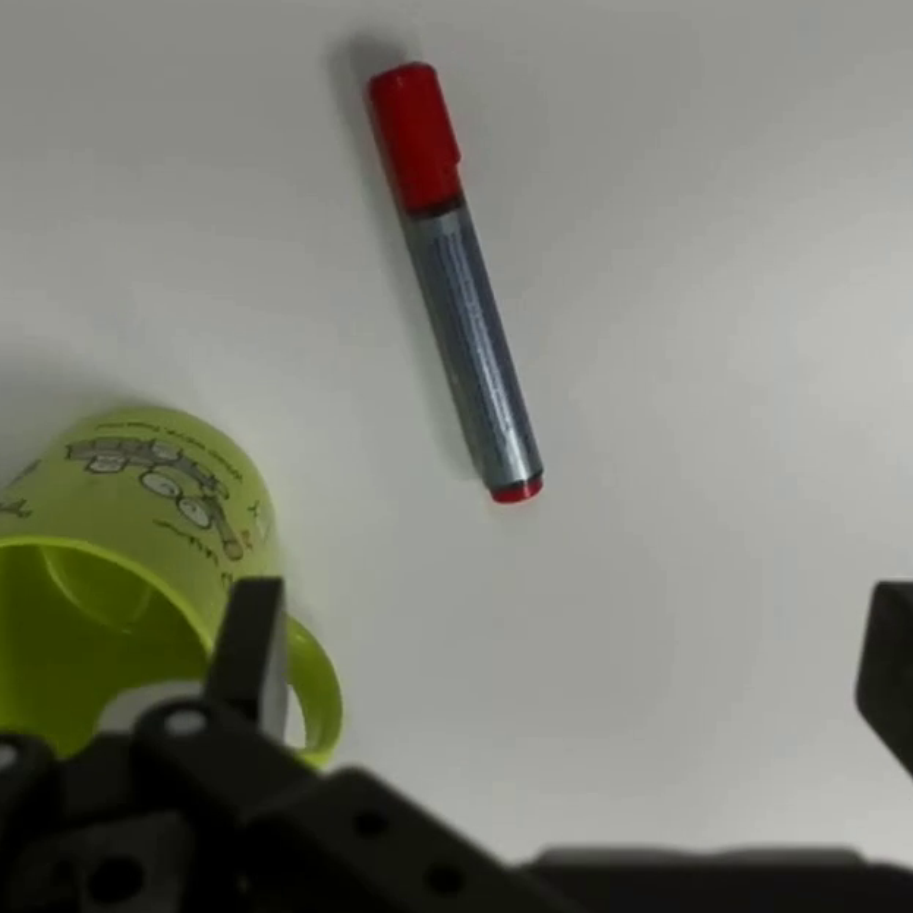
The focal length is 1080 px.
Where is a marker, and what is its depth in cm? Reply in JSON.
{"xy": [405, 90], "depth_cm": 28.1}
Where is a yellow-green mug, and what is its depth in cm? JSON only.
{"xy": [59, 614], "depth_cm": 34.7}
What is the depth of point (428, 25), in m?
0.290
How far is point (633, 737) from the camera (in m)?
0.376
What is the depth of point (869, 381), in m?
0.321
